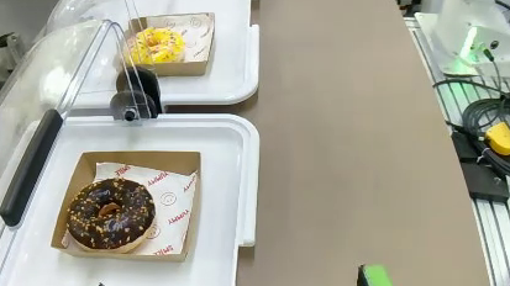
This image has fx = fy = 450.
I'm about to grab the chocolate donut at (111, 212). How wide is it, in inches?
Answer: The chocolate donut at (111, 212) is approximately 3.5 inches in width.
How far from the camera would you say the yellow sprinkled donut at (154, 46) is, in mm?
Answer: From the lens, the yellow sprinkled donut at (154, 46) is about 653 millimeters away.
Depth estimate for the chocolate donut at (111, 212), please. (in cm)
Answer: The estimated depth of the chocolate donut at (111, 212) from the camera is 45.3 centimeters.
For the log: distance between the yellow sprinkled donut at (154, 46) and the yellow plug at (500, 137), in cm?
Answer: A string stretched from the yellow sprinkled donut at (154, 46) to the yellow plug at (500, 137) would measure 59.4 centimeters.
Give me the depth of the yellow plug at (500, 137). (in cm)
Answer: From where the picture was taken, the yellow plug at (500, 137) is about 63.3 centimeters away.
